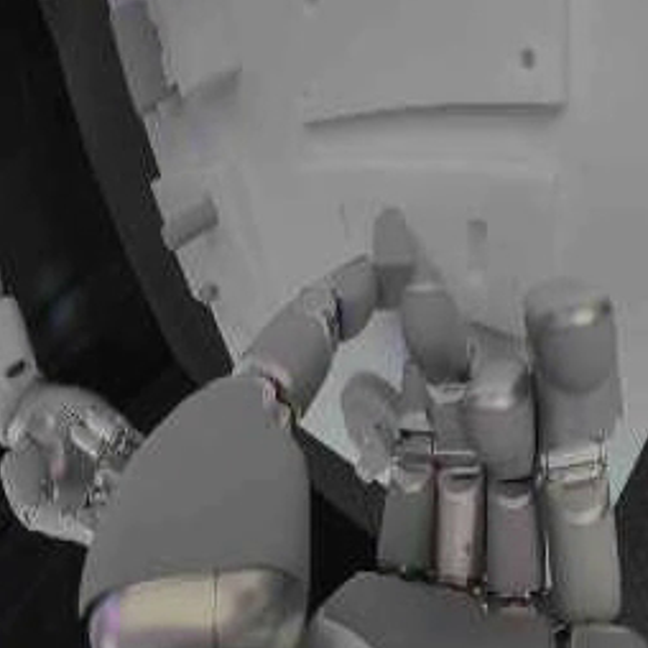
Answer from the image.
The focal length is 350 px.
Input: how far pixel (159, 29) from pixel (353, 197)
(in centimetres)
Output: 17.0 centimetres
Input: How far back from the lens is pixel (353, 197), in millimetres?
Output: 147 millimetres
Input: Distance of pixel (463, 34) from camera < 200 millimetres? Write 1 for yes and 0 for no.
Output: 1
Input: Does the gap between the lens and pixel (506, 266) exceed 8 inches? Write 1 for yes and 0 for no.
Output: 0
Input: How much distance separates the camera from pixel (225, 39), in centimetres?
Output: 16.0 centimetres
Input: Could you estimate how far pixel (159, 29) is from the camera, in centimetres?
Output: 18.7 centimetres
